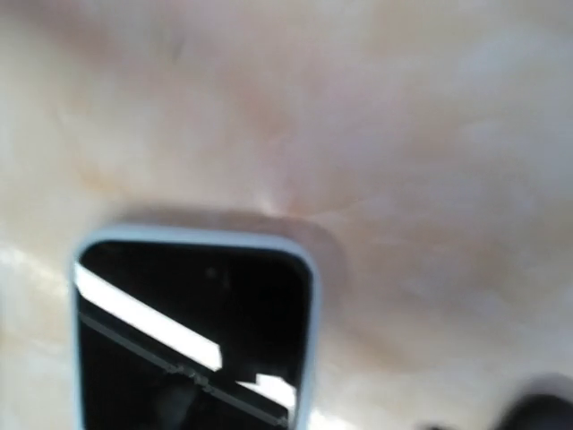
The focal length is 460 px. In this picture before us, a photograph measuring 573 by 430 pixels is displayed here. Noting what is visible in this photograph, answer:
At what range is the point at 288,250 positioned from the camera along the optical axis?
0.426 ft

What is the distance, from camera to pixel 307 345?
134 mm

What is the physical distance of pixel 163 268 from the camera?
0.132 m

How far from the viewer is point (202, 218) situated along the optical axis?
0.438 feet

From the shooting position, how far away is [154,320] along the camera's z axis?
134 mm

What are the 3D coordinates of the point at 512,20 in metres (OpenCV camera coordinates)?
(0.067, -0.057, 0.119)

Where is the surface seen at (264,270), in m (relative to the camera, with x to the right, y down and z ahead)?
(-0.005, 0.016, 0.130)

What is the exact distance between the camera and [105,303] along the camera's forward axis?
0.442ft

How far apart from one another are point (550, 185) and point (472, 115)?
33 millimetres

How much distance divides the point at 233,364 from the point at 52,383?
0.069 metres

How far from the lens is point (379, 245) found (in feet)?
0.432

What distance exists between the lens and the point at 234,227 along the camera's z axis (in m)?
0.133

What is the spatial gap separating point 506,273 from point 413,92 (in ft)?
0.201

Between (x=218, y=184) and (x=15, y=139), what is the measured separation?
69 mm

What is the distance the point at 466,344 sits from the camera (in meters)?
0.135

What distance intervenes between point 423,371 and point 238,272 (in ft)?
0.217

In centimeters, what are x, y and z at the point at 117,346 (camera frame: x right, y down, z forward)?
(-5.2, 4.1, 13.6)

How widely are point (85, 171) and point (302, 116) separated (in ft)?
0.223
